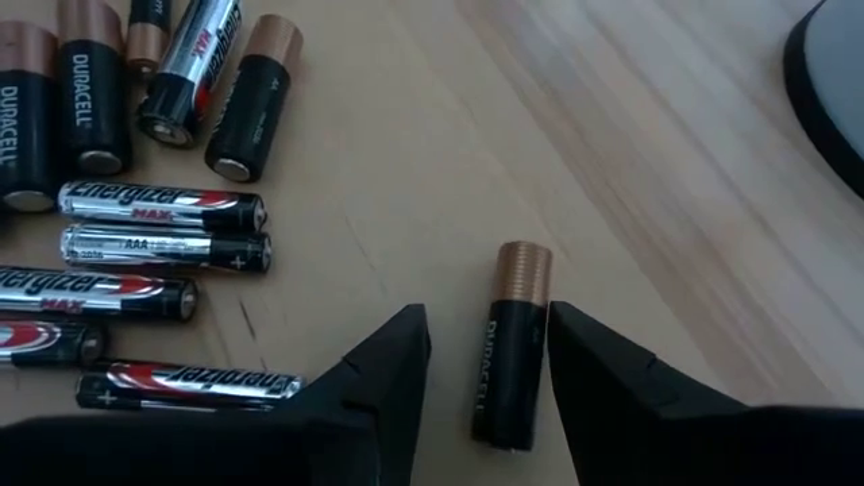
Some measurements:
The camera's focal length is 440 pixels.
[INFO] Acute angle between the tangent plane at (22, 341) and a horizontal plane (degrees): 4 degrees
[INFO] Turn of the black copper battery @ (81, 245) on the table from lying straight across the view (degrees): 2 degrees
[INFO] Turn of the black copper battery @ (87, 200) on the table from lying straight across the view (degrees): 0 degrees
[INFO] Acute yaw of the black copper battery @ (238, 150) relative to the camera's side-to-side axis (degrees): 82 degrees
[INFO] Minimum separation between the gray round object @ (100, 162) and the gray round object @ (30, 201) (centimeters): 0.9 centimeters
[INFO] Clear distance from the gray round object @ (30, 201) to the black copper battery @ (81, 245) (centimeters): 1.0 centimeters
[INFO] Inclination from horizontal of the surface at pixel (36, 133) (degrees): 32 degrees
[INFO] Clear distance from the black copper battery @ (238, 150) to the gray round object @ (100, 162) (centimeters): 2.0 centimeters
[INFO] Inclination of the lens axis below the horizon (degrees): 66 degrees
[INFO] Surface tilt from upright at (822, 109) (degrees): 3 degrees
